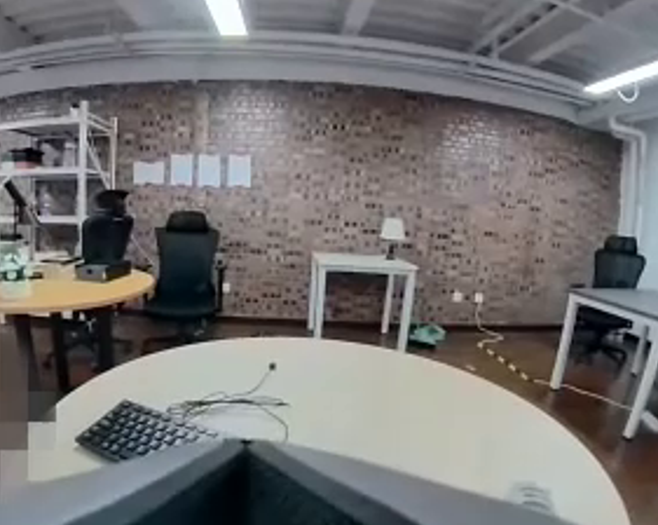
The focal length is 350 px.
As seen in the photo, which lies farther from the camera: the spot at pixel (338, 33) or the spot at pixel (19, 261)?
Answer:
The spot at pixel (338, 33) is farther.
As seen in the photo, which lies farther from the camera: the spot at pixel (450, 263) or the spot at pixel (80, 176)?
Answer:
The spot at pixel (450, 263) is farther.
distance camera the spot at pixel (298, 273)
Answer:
Close to 329 cm.
